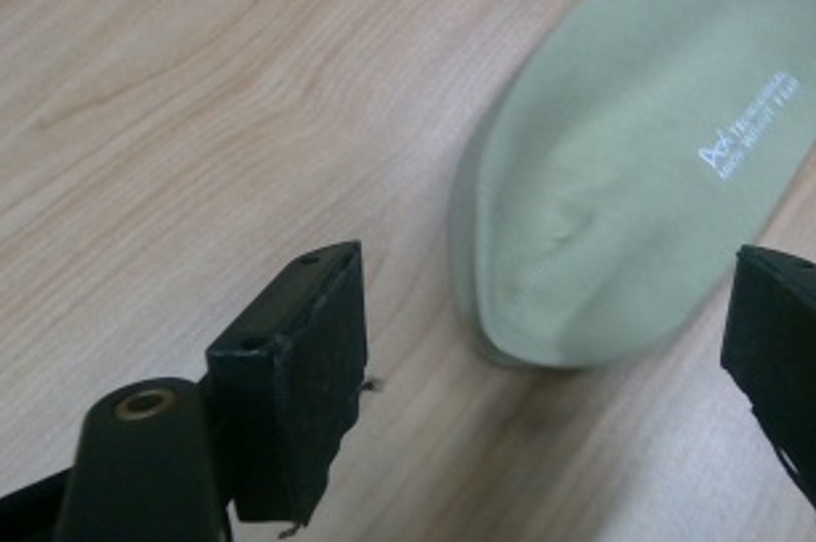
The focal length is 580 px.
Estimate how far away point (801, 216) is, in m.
0.157
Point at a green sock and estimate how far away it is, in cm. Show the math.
Pixel: (657, 120)
Edges: (574, 8), (783, 189)
Apparent size = √((783 - 574)² + (189 - 8)²) = 276 px
True size ≈ 8.1 cm
Distance from the camera = focal length · true size / apparent size = 580 · 8.1 / 276 = 17.0 cm
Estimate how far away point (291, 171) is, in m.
0.155
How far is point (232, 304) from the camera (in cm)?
14.3
